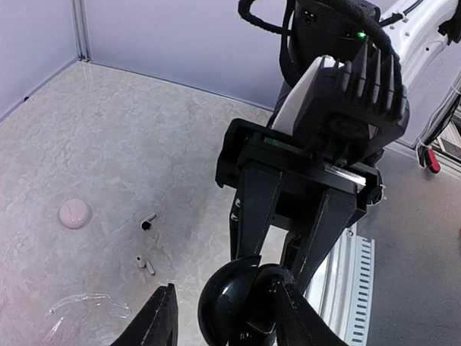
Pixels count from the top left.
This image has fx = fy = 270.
Does reaching the pale round puck mean moving the hand left or right?
left

How far does the pale round puck lie from the point of view of this shot (centimetres)?
36.2 cm

